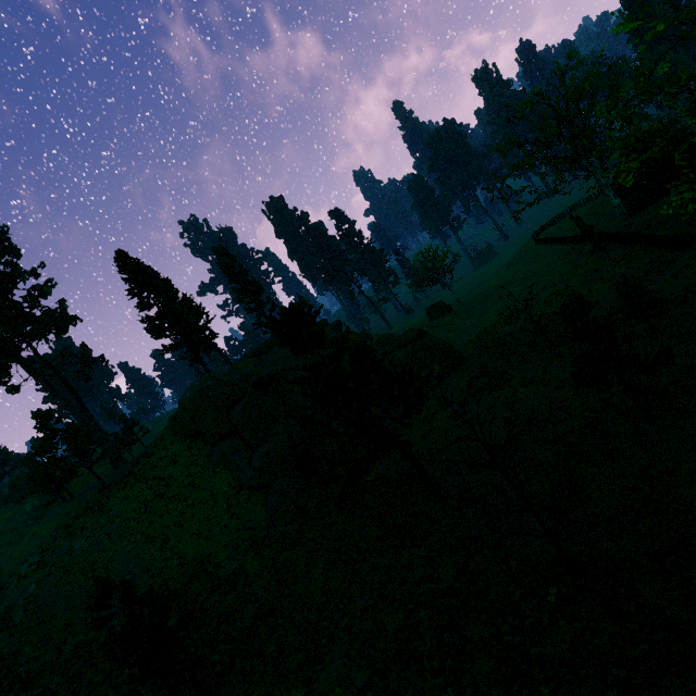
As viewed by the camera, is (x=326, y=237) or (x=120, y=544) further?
(x=326, y=237)

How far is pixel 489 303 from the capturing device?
44594mm

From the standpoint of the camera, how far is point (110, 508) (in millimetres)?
26719

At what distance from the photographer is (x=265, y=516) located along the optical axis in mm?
22938

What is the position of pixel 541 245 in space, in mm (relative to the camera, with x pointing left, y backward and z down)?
(-31548, -56875, -16796)

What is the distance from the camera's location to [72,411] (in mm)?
38406

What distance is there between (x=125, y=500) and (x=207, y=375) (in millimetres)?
11223

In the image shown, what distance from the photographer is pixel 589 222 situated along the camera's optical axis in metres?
58.3

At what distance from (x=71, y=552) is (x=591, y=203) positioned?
84096 millimetres

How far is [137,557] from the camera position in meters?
23.0

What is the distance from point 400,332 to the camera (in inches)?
2269

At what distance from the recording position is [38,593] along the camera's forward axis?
2336cm

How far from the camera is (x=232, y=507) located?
78.4 feet

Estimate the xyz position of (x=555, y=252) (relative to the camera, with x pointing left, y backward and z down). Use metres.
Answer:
(-28.50, -47.88, -13.09)

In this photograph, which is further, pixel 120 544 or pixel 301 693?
pixel 120 544

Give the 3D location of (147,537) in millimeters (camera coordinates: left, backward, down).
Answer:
(13711, -23781, 12968)

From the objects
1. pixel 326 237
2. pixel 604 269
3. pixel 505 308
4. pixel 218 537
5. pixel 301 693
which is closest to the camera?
pixel 301 693

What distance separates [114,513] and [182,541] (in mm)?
7058

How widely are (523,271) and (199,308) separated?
4433 cm

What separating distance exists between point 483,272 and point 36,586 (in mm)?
80709

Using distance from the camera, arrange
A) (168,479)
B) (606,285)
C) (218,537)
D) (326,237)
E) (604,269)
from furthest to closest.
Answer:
(326,237) > (604,269) > (606,285) > (168,479) > (218,537)

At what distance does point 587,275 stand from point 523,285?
34.0 feet

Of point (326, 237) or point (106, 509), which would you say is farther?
point (326, 237)
